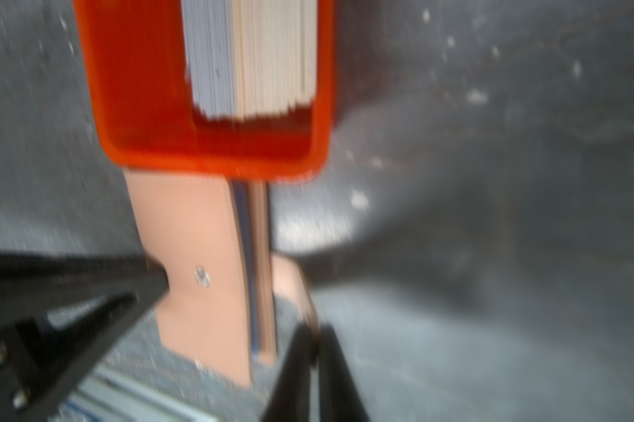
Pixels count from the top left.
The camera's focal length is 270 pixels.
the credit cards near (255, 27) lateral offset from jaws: left 1.5 cm
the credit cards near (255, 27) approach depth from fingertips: 2.0 cm
